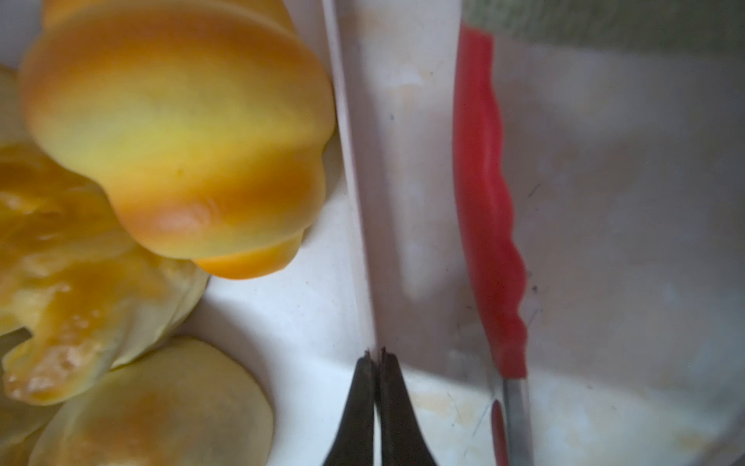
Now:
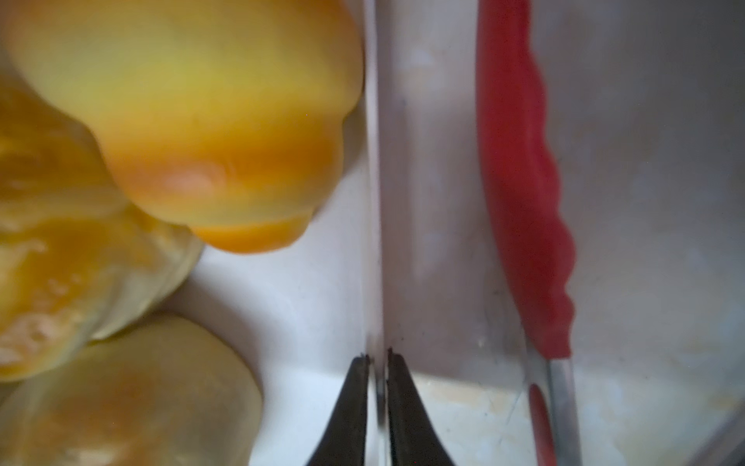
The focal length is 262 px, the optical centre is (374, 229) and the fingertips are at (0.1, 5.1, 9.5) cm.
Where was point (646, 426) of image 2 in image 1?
[612, 455]
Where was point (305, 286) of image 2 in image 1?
[301, 302]
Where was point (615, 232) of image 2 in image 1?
[588, 259]
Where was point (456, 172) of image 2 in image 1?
[437, 187]
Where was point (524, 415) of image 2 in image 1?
[489, 430]
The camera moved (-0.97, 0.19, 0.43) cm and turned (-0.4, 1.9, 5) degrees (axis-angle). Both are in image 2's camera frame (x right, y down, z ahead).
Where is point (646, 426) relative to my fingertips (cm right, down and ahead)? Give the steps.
Match in image 1: (612, 455)
Lens distortion: small
Corrected for the turn = (612, 455) rotated by (0.4, -1.9, -5) degrees = (613, 425)
Parallax in x = 613 - 646 = -33 px
Pixels from centre = 613 - 374 = 239 px
Depth = (focal length * move right - pixels from centre * move ahead) / parallax = (262 * (-0.97) - 239 * 0.43) / (-33) = (-254.14 - 102.77) / (-33) = -356.91 / (-33) = 10.8 cm
Right of the camera ≈ 11.3 cm
Down from the camera ≈ 7.6 cm
From the fingertips = (right, down, depth) - fingertips = (11.3, 7.6, 10.8) - (0.1, 5.1, 9.5) = (11.2, 2.5, 1.3) cm
Is that point where the fingertips would close? no
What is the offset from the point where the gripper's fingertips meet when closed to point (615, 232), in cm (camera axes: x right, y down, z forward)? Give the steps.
Match in image 1: (588, 259)
Lens distortion: small
Corrected for the turn = (588, 259) rotated by (0.4, -1.9, -5) degrees = (575, 239)
Parallax in x = 575 - 615 = -40 px
Pixels from centre = 575 - 374 = 201 px
Depth = (focal length * move right - pixels from centre * move ahead) / parallax = (262 * (-0.97) - 201 * 0.43) / (-40) = (-254.14 - 86.43) / (-40) = -340.57 / (-40) = 8.5 cm
Right of the camera = (x - centre x) * depth / focal length = (615 - 374) * 8.5 / 262 = 7.8 cm
Down from the camera = (y - centre y) * depth / focal length = (232 - 229) * 8.5 / 262 = 0.1 cm
From the fingertips = (right, down, depth) - fingertips = (7.8, 0.1, 8.5) - (0.1, 5.1, 9.5) = (7.7, -5.0, -1.0) cm
Is that point where the fingertips would close? no
